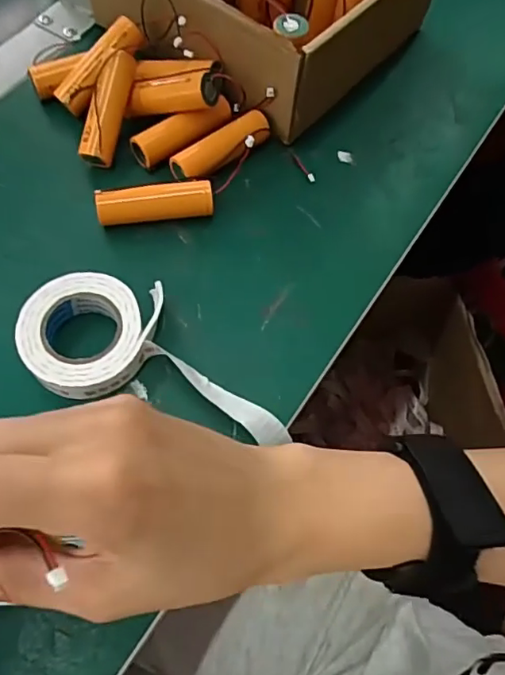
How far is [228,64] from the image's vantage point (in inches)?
14.29

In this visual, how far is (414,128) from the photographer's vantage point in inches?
15.83

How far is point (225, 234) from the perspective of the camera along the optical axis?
1.161 feet

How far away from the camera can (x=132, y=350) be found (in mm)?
295

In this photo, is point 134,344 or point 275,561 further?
point 134,344

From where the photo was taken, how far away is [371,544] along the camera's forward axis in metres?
0.19

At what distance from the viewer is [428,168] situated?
0.39 metres

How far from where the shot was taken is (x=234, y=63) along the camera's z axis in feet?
1.19

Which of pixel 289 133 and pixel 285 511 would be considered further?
pixel 289 133

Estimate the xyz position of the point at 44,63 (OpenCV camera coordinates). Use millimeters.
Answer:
(-145, -191, 383)

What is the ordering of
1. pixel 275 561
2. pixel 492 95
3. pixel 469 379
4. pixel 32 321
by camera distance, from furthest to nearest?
pixel 469 379
pixel 492 95
pixel 32 321
pixel 275 561

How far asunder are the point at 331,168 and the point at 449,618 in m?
0.35

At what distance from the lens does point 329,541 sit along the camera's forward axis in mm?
188

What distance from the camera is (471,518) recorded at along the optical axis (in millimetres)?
192

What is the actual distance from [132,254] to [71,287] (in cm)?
5.1

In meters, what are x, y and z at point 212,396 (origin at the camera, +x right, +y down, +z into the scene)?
(-0.022, 0.032, 0.295)

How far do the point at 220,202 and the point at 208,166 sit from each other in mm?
24

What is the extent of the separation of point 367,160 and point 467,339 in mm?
477

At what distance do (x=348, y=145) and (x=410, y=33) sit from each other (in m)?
0.12

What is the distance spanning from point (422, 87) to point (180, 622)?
0.44 metres

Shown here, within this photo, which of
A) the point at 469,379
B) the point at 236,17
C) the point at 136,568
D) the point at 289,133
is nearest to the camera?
the point at 136,568

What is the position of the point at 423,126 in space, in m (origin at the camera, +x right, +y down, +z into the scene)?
(0.125, -0.154, 0.403)

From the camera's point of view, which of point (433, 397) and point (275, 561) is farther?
point (433, 397)
